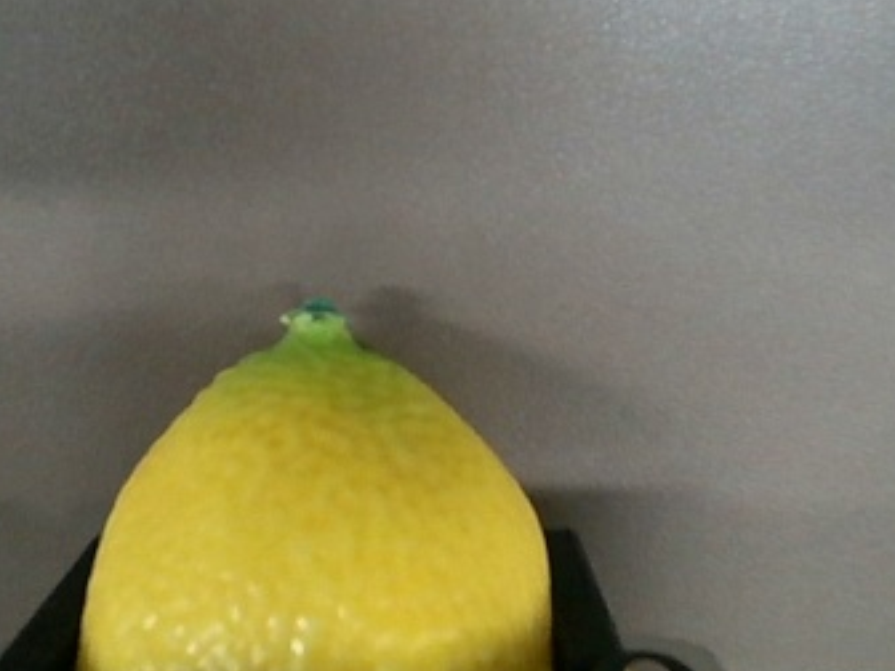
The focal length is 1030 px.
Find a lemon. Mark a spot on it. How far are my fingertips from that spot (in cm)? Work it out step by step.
Where the fingertips would meet: at (335, 571), depth ≈ 16.4 cm
Lemon: at (318, 611), depth ≈ 10.7 cm
Forward = object depth - fingertip depth = 10.7 - 16.4 = -5.7 cm
Right of the fingertips ≈ 0.2 cm
Down from the fingertips ≈ -1.6 cm
Distance = √(forward² + right² + down²) = √((-5.7)² + 0.2² + (-1.6)²) = 5.9 cm
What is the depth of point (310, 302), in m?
0.148
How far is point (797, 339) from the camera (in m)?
0.148
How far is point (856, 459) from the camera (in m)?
0.151
